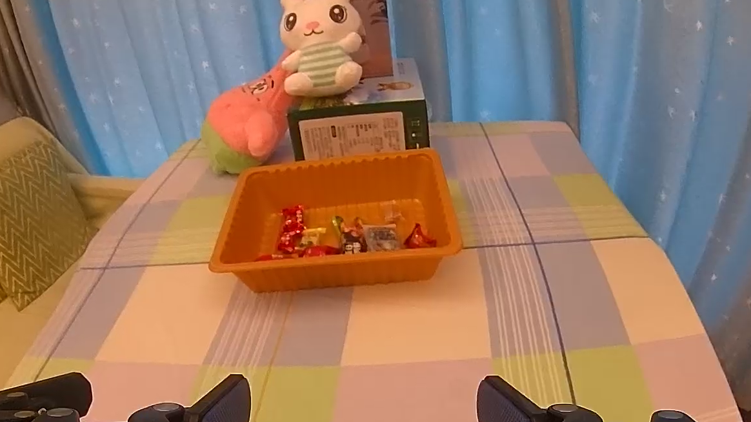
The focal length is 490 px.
what is distance of the zigzag cushion at (x=19, y=213) to the camera
In m, please.
=> 1.093 m
teleop here, will the tray fit between the pads at 0.1 m open? True or false?
=> False
